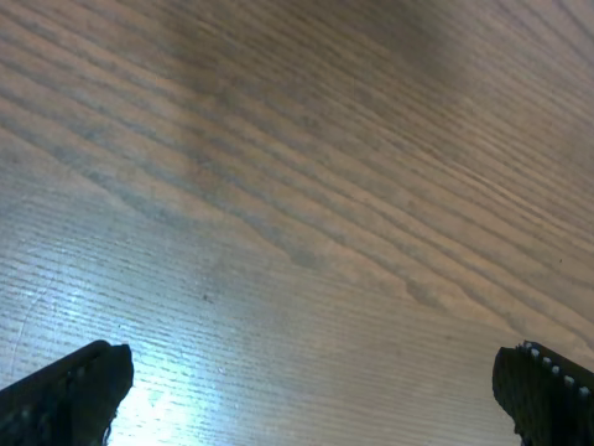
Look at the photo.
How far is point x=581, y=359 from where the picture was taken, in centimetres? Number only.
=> 31.0
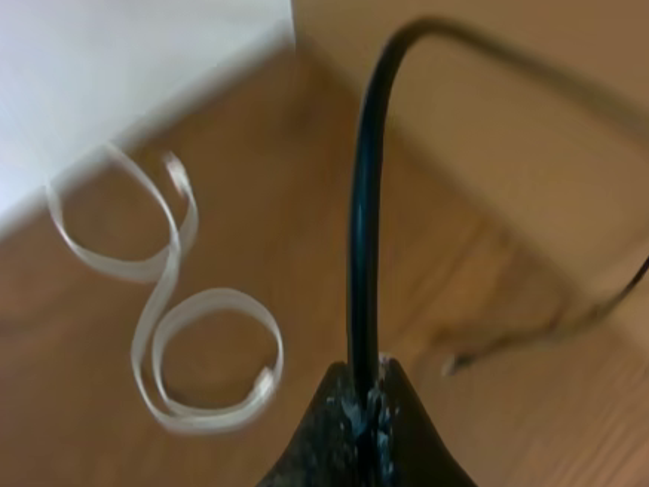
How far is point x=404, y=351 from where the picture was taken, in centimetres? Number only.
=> 39.2
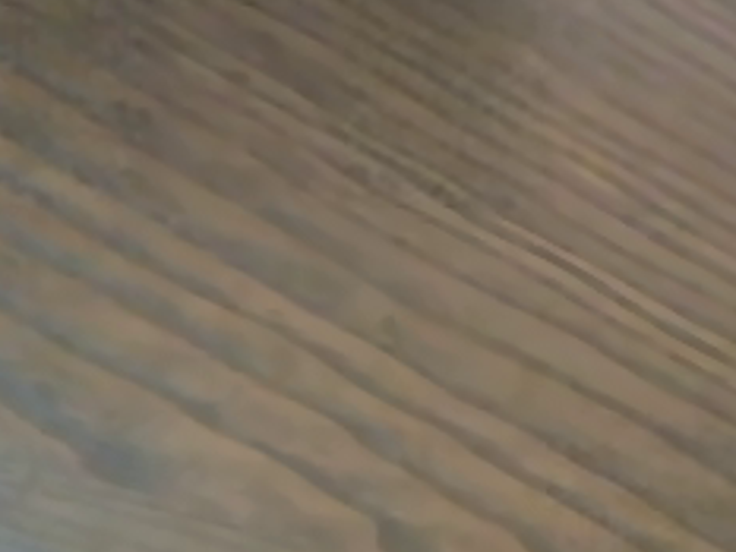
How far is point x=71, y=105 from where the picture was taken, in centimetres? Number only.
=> 21.7
